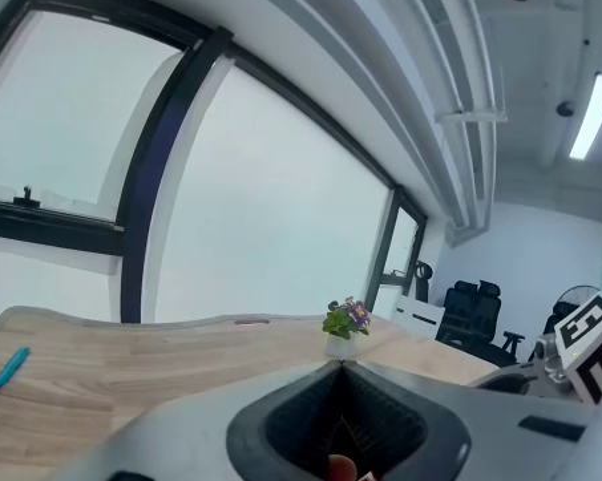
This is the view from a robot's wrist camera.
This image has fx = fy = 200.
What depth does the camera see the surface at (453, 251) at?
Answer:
104.1 in
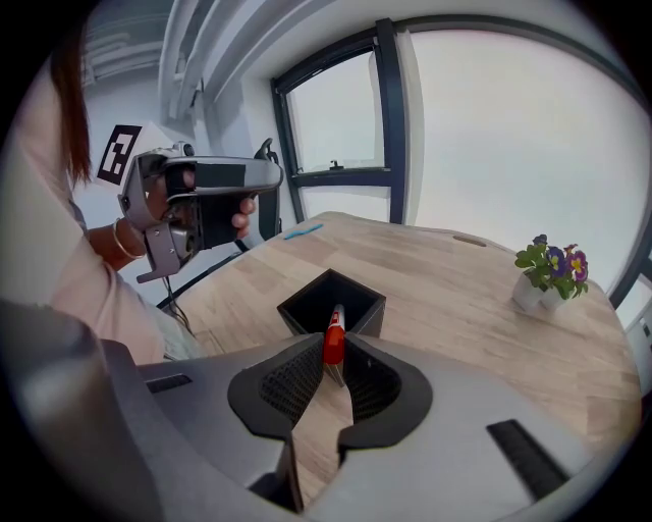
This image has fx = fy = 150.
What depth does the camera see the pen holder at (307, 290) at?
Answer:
7.4 in
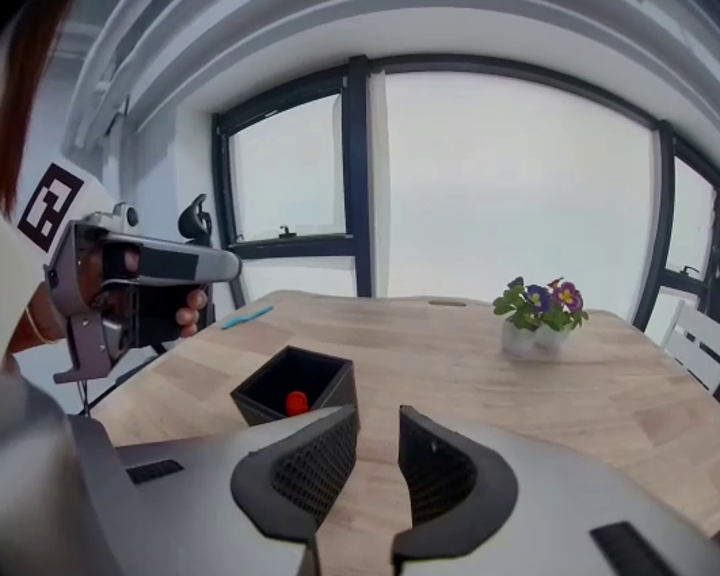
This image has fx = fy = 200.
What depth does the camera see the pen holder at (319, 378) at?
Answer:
8.5 in
